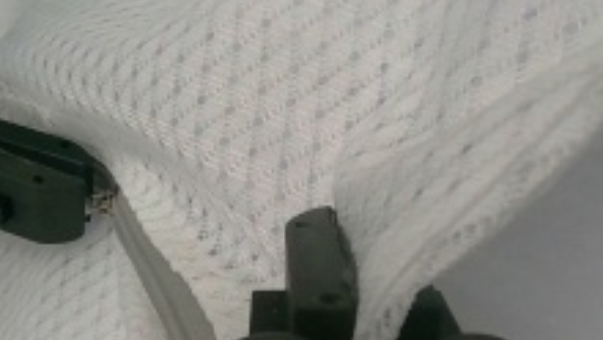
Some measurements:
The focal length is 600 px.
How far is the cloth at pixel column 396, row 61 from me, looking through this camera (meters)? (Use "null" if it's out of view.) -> 0.152
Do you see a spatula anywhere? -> no
